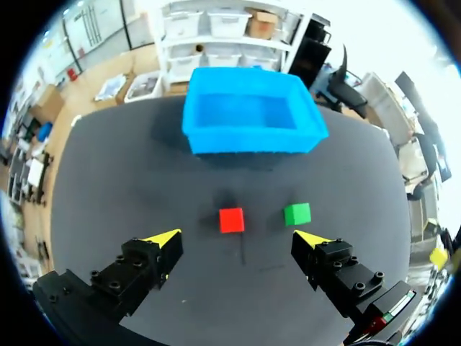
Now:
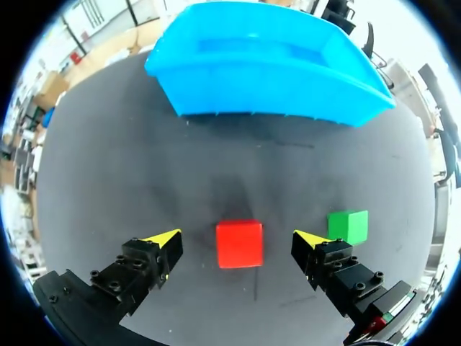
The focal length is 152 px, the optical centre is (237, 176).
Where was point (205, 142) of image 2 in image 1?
[210, 169]
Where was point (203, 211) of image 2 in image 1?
[210, 206]
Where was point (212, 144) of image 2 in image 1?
[214, 170]
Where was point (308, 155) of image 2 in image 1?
[268, 174]
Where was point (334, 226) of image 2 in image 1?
[287, 213]
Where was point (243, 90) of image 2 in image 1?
[230, 141]
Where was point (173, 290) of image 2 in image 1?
[190, 259]
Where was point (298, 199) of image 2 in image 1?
[263, 199]
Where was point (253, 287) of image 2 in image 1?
[241, 252]
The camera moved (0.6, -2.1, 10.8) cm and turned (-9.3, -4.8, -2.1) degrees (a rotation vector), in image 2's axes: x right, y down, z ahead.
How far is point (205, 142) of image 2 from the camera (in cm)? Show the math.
Match in image 1: (210, 169)
Lens distortion: small
With the camera's turn undone = (210, 169) rotated by (9.3, 4.8, 2.1) degrees = (223, 143)
Disparity in x = 223 - 205 = 18 px
Pixels from centre = 223 - 237 = -14 px
Depth = (focal length * move right - pixels from centre * move ahead) / disparity = (152 * 0.6 - (-14) * 10.8) / 18 = (91.2 - (-151.2)) / 18 = 242.4 / 18 = 13.5 cm
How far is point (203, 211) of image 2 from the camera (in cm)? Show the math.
Match in image 1: (210, 206)
Lens distortion: small
With the camera's turn undone = (210, 206) rotated by (9.3, 4.8, 2.1) degrees = (223, 180)
Disparity in y = 180 - 211 = -31 px
Pixels from centre = 180 - 176 = 4 px
Depth = (focal length * move down - pixels from centre * move ahead) / disparity = (152 * (-2.1) - 4 * 10.8) / (-31) = (-319.2 - 43.2) / (-31) = -362.4 / (-31) = 11.7 cm
